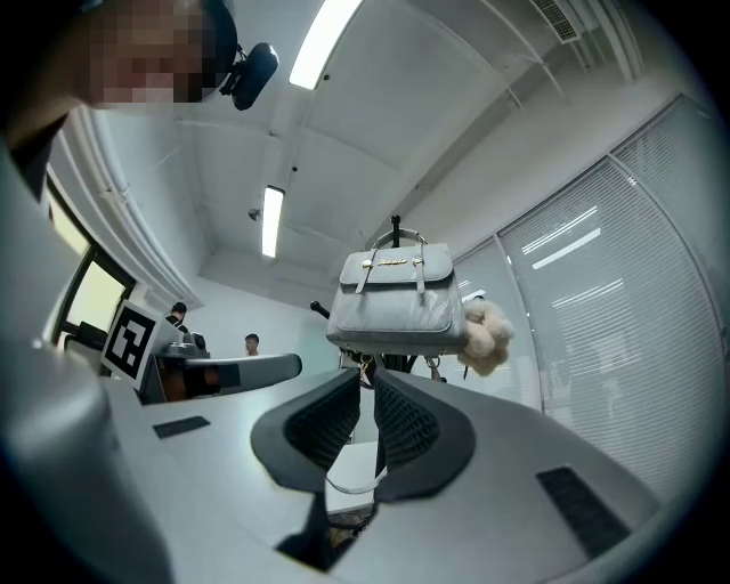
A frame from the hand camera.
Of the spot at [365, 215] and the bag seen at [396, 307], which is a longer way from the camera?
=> That would be the spot at [365, 215].
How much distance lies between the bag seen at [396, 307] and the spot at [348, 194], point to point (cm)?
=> approx 228.3 cm
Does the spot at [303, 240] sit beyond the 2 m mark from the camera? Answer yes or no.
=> yes
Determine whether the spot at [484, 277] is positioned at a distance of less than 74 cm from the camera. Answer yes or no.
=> no
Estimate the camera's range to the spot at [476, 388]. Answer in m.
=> I'd estimate 1.038 m.
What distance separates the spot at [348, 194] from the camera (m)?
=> It's 2.110 m away.
